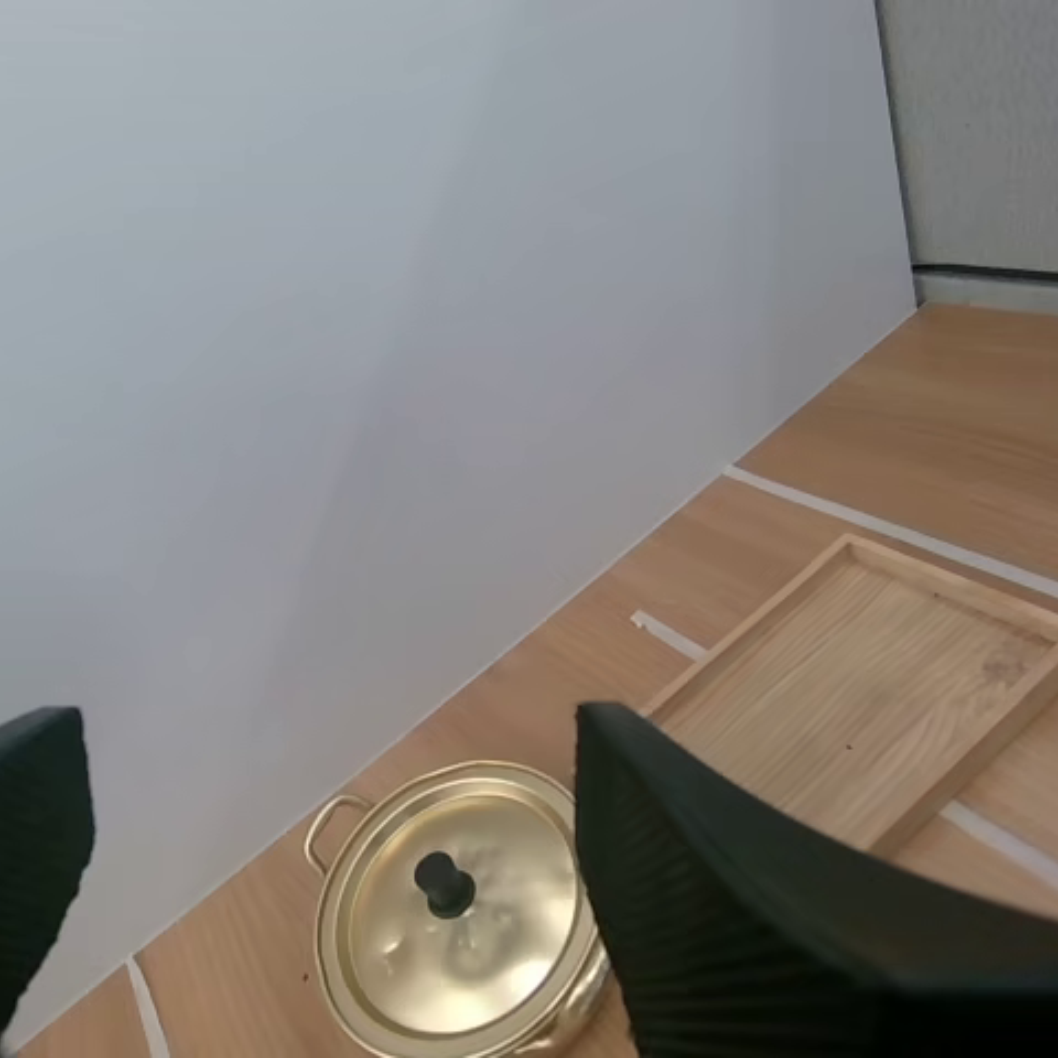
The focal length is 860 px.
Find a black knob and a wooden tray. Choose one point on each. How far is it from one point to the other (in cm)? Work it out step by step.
Black knob: pixel (446, 887), depth ≈ 44.2 cm
Wooden tray: pixel (882, 677), depth ≈ 52.0 cm
Difference in the image plane ≈ 28.5 cm
Depth difference = 52.0 - 44.2 = 7.8 cm
Distance = √(difference in the image plane² + depth difference²) = √(28.5² + 7.8²) = 29.5 cm
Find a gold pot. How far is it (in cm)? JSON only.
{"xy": [457, 946], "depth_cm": 43.8}
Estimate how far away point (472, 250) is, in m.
0.556
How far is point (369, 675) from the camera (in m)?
0.638
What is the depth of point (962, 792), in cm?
45.7
